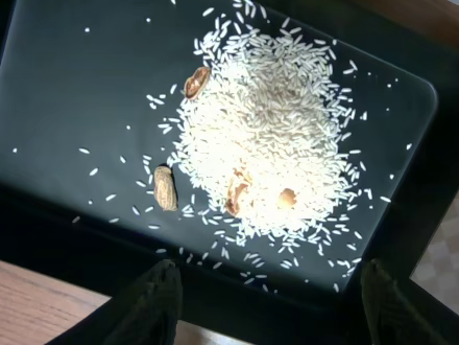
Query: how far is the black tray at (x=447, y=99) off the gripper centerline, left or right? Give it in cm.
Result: The left/right displacement of the black tray at (x=447, y=99) relative to the tool tip is 10.5 cm right.
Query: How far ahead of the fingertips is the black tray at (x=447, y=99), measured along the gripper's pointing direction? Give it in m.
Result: In the gripper's forward direction, the gap from the tips to the black tray at (x=447, y=99) measures 0.123 m.
